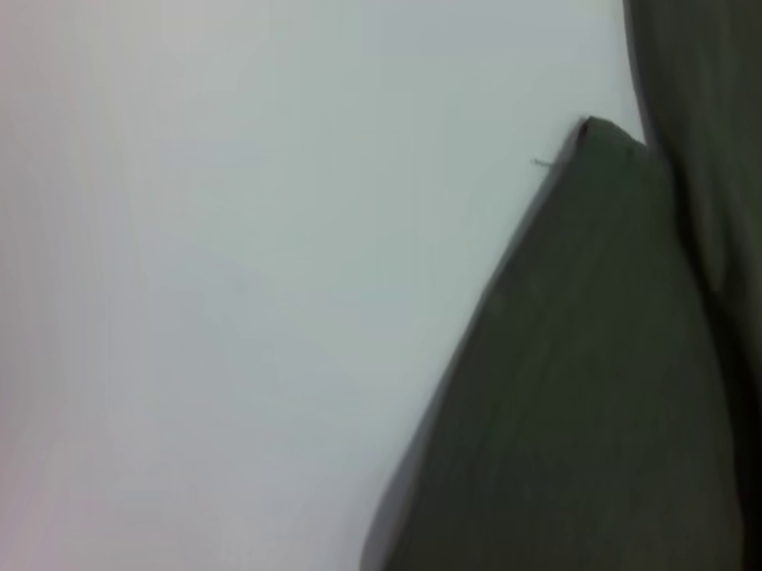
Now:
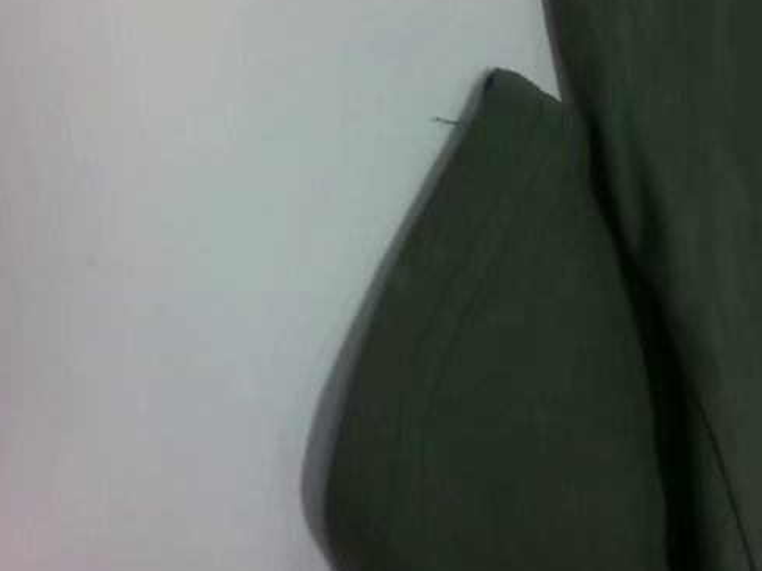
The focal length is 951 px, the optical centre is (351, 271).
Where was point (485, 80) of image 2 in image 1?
[580, 127]
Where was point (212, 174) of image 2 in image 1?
[338, 210]
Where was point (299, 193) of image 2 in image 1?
[413, 228]
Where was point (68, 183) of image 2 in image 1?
[218, 216]
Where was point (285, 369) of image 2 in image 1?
[401, 386]
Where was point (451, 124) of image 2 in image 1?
[548, 165]
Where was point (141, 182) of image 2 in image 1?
[279, 216]
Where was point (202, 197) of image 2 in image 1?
[330, 230]
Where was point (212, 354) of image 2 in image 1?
[338, 370]
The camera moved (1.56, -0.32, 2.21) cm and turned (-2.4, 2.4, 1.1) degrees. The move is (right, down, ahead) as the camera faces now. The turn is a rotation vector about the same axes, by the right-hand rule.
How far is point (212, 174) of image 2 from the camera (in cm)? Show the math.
Match in image 1: (338, 210)
Lens distortion: small
Without the rotation = (338, 210) rotated by (2.4, -2.4, -1.1) degrees = (296, 170)
Parallax in x = 296 - 212 = 84 px
Pixels from centre = 296 - 351 = -55 px
Depth = (focal length * move right - pixels from centre * move ahead) / parallax = (951 * 1.56 - (-55) * 2.21) / 84 = (1483.56 - (-121.55)) / 84 = 1605.11 / 84 = 19.1 cm
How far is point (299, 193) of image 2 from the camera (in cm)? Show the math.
Match in image 1: (413, 228)
Lens distortion: small
Without the rotation = (413, 228) rotated by (2.4, -2.4, -1.1) degrees = (372, 187)
Parallax in x = 372 - 299 = 73 px
Pixels from centre = 372 - 351 = 21 px
Depth = (focal length * move right - pixels from centre * move ahead) / parallax = (951 * 1.56 - 21 * 2.21) / 73 = (1483.56 - 46.41) / 73 = 1437.15 / 73 = 19.7 cm
